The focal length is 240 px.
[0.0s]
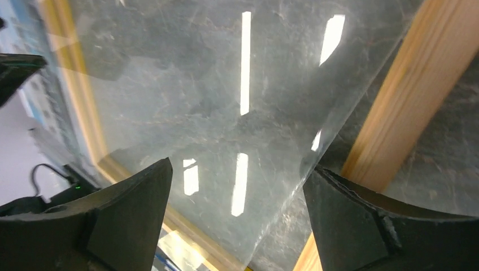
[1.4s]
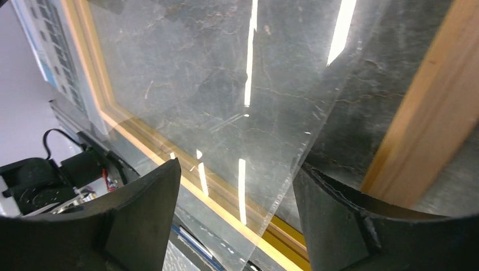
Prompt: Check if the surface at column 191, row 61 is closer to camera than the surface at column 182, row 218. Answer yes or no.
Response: Yes

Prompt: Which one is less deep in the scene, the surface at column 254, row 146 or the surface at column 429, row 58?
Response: The surface at column 429, row 58

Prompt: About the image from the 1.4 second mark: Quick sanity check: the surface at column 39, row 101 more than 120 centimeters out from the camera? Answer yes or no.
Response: No

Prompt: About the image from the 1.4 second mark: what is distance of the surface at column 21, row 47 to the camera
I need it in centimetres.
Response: 58.6 centimeters

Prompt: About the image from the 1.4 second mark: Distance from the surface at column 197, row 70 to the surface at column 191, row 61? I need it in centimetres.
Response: 0.8 centimeters

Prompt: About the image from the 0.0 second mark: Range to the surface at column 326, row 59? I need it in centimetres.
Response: 11.9 centimeters

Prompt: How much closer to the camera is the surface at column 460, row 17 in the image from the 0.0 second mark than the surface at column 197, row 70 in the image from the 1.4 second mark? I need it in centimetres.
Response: 9.5 centimeters

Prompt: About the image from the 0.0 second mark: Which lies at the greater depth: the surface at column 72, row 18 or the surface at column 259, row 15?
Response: The surface at column 72, row 18

